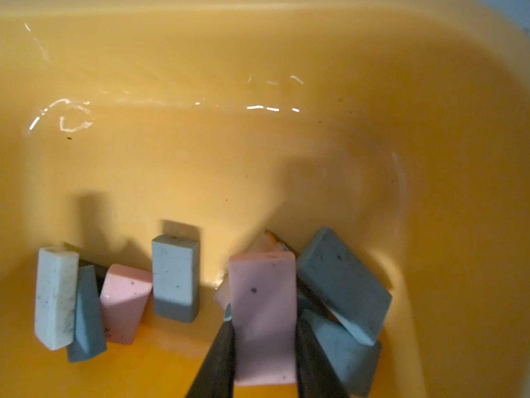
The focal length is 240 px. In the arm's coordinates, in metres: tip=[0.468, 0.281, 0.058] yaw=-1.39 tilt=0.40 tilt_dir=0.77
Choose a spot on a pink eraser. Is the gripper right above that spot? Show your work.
Pink eraser: at (264, 287)
Where the gripper would land: (260, 329)
Offset right in the image ~ 0.003 m
Offset up in the image ~ 0.021 m
Image right, in the arm's axes = (cos(yaw), sin(yaw)) = (cos(-1.39), sin(-1.39)) = (0.180, -0.984)
Image up, in the arm's axes = (-sin(yaw), cos(yaw)) = (0.984, 0.180)
Move = offset right * image right + offset up * image up = 0.003 * (0.180, -0.984) + 0.021 * (0.984, 0.180) = (0.021, 0.001) m
Goal = tip + move = (0.468, 0.281) + (0.021, 0.001) = (0.489, 0.282) m
Length of the move = sqrt(0.021**2 + 0.001**2) = 0.021 m
Lined up (within 0.02 m)? 0.021 >= 0.02, so no
